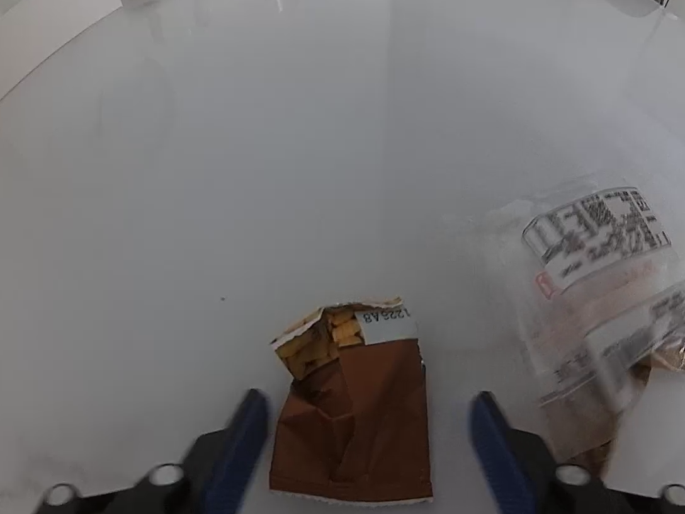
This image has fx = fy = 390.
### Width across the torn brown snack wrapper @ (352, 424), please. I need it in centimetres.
4.6 centimetres

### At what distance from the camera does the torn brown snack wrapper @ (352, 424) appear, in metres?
0.107 metres

